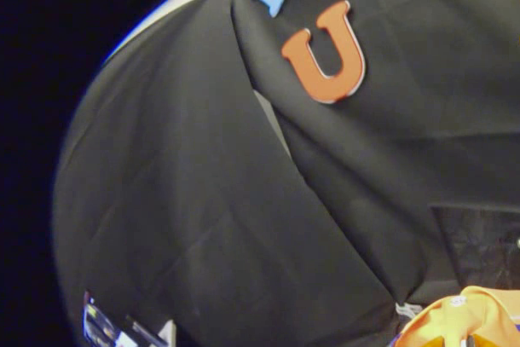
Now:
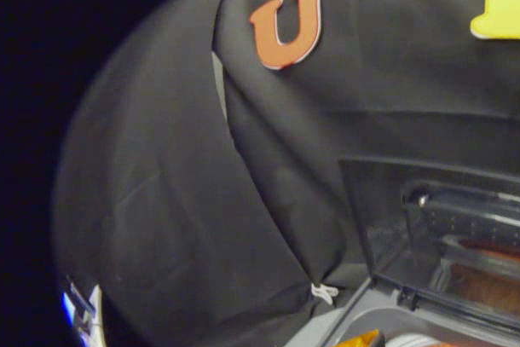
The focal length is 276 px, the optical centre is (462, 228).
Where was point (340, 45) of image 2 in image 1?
[389, 72]
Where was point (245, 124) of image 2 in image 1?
[311, 159]
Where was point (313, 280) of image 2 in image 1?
[397, 300]
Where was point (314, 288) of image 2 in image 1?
[399, 307]
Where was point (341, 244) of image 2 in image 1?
[423, 264]
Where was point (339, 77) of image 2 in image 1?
[398, 105]
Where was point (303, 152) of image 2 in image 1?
[375, 181]
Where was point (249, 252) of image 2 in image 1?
[332, 280]
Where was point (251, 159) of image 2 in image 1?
[321, 191]
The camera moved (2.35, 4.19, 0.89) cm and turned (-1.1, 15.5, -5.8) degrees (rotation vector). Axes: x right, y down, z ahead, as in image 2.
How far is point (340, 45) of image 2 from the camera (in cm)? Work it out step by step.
In image 1: (389, 72)
Lens distortion: too large to triangulate
Depth by eye ≈ 39.3 cm
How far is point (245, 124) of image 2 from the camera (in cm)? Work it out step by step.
In image 1: (311, 159)
Lens distortion: too large to triangulate
Depth by eye ≈ 55.4 cm
